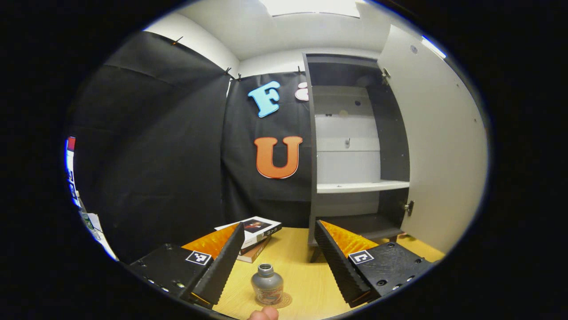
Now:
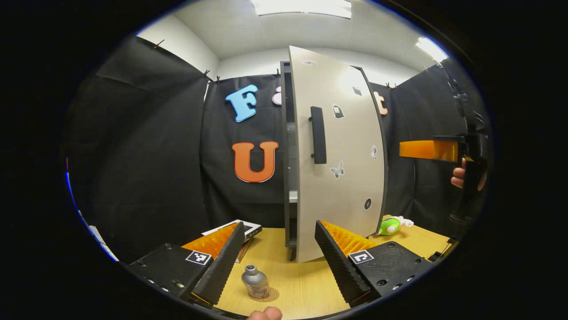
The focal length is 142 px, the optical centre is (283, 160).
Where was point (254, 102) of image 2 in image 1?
[276, 98]
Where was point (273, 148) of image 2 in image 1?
[297, 143]
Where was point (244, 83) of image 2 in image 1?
[266, 80]
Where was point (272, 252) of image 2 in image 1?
[291, 252]
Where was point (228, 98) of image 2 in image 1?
[250, 94]
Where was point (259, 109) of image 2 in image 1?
[282, 105]
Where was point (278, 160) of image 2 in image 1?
[303, 155]
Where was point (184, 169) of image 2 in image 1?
[203, 162]
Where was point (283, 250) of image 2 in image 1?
[303, 250]
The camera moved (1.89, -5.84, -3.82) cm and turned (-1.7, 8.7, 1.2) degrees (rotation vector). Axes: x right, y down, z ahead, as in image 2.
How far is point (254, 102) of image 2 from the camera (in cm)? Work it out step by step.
In image 1: (276, 98)
Lens distortion: too large to triangulate
Depth by eye ≈ 97.3 cm
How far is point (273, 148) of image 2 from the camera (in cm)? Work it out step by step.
In image 1: (297, 143)
Lens distortion: small
With the camera's turn undone = (297, 143) rotated by (1.7, -8.7, -1.2) degrees = (275, 139)
Disparity in y = 139 - 148 = -9 px, too small to triangulate
Depth by eye ≈ 88.3 cm
